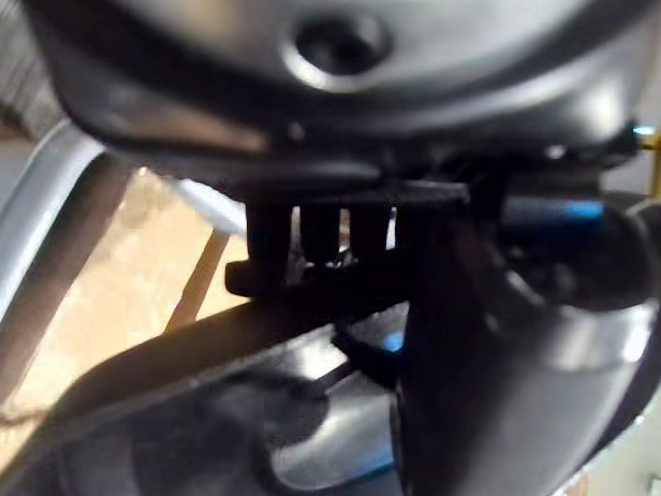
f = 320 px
Operator: What distance is the spot at <176, 405> from the camera at, in cm?
Robot: 8.2 cm
Operator: What distance is the spot at <248, 315> from the camera at, in cm?
Robot: 8.9 cm
Operator: What distance is the spot at <253, 277> from the camera at, in cm?
Robot: 10.8 cm
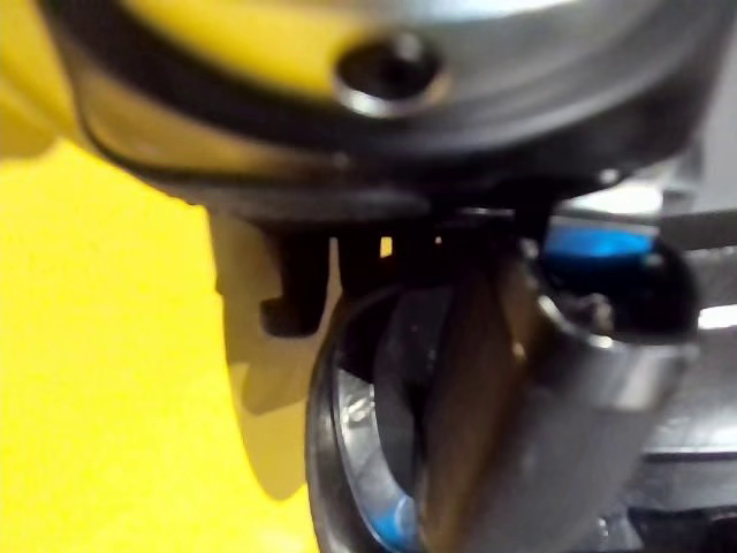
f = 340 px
Operator: What distance is the spot at <8, 171> from the camera at, in cm?
Robot: 8.8 cm
Operator: What distance is the spot at <635, 58> from the camera at, in cm?
Robot: 4.1 cm
Operator: What distance is the spot at <530, 331> from the camera at, in cm?
Robot: 4.5 cm
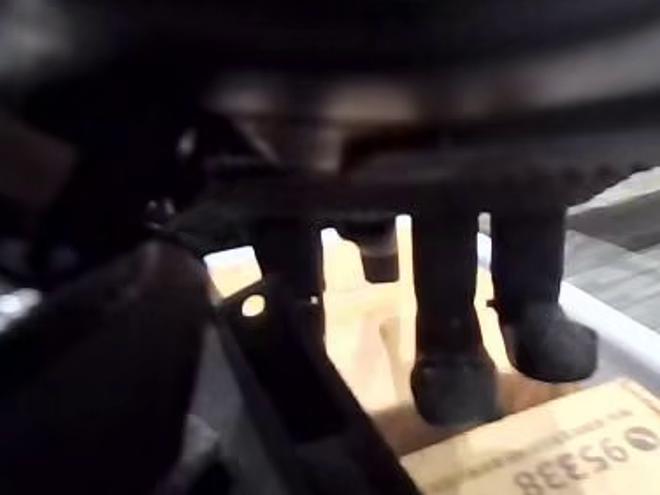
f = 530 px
Operator: What distance is the spot at <471, 225> from the camera at, in cm?
Robot: 10.3 cm
Operator: What distance is the spot at <332, 392> from the camera at, in cm?
Robot: 6.6 cm
Operator: What distance is the spot at <171, 258> from the camera at, in cm?
Robot: 6.8 cm
